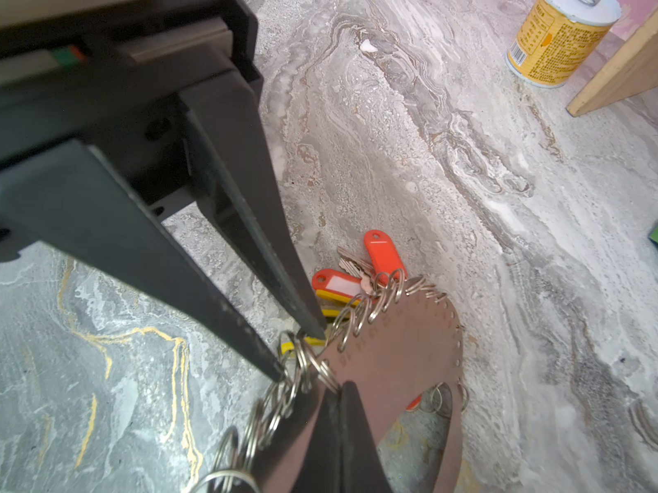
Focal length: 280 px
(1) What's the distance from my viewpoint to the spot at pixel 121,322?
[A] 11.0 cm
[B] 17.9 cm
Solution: B
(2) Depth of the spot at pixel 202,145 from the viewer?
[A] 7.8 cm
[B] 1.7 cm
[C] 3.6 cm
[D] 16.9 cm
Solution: A
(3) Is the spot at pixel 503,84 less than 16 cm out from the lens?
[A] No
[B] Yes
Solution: A
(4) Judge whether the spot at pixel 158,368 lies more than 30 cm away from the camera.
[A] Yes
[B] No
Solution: B
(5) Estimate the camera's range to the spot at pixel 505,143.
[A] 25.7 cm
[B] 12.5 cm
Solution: A
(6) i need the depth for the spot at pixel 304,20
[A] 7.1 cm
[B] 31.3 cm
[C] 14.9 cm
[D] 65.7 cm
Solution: B
